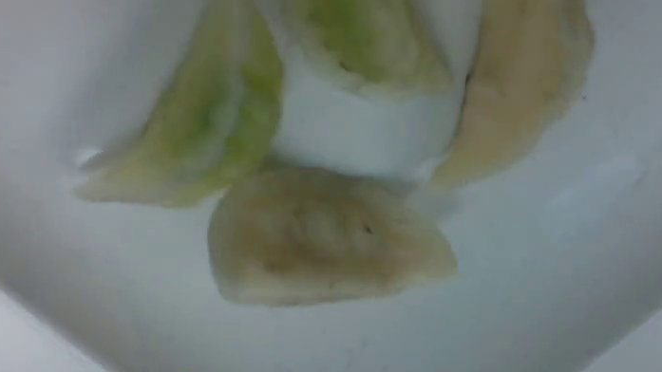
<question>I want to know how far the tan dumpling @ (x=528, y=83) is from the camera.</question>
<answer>18.3cm from the camera.</answer>
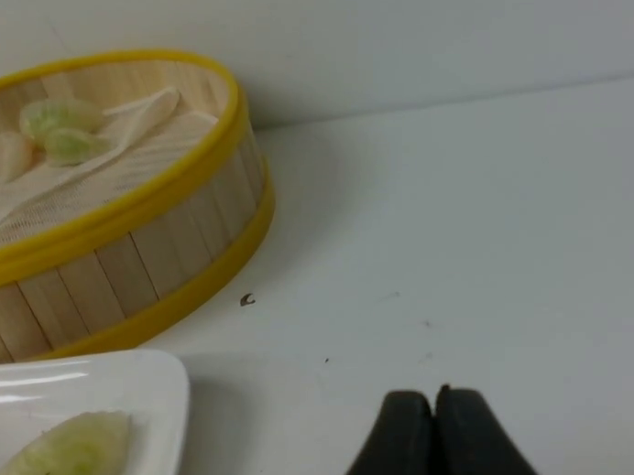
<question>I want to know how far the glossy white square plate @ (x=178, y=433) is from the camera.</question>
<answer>33.3cm from the camera.</answer>
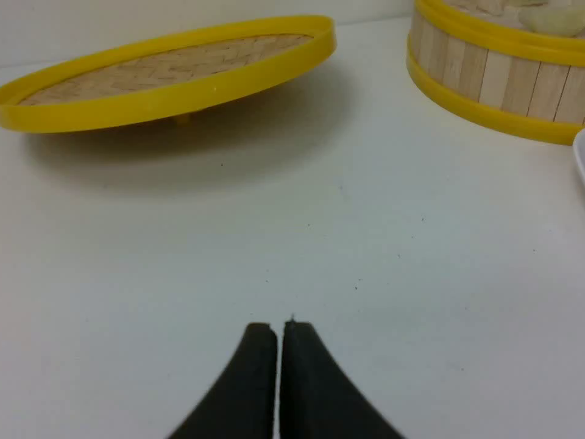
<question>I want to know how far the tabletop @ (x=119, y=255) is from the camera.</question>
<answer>32.4cm from the camera.</answer>
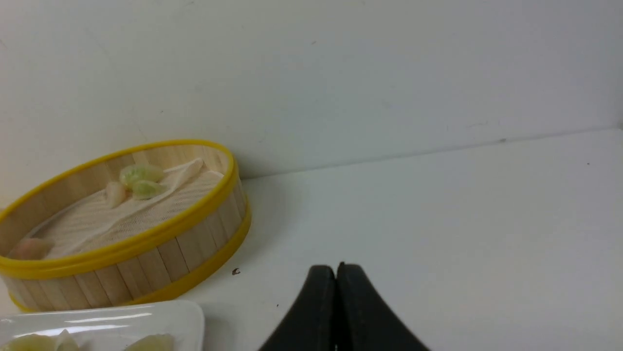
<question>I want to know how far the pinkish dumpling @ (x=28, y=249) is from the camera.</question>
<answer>46.7cm from the camera.</answer>
